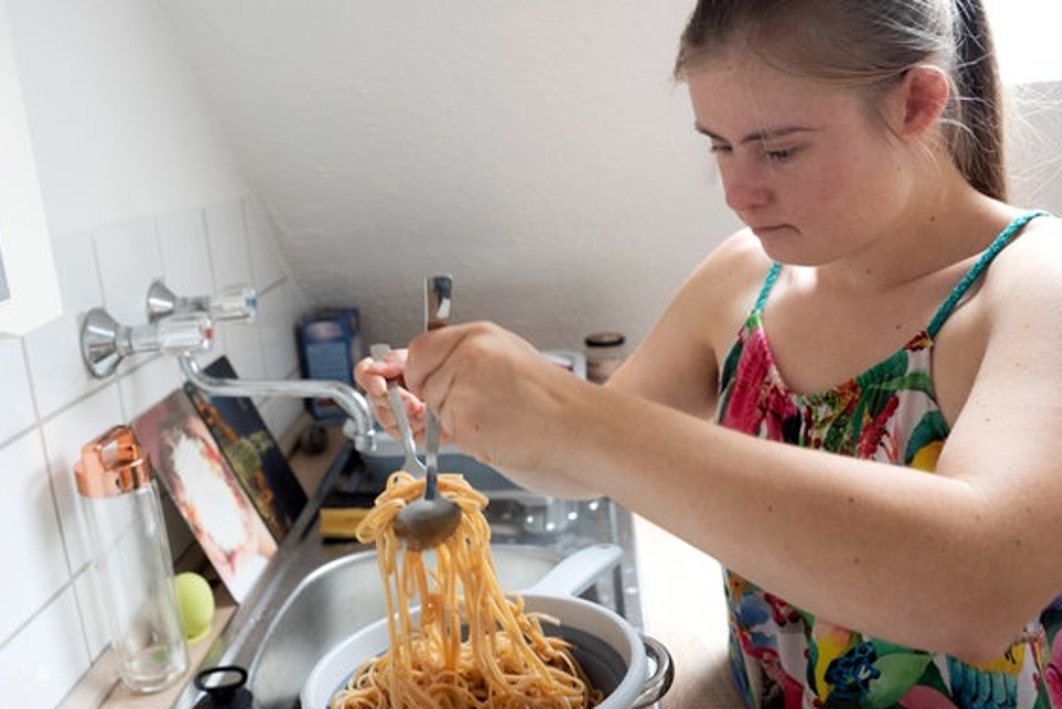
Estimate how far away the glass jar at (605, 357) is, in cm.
177.4
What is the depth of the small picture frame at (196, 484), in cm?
127.2
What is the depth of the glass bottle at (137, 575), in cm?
110.2
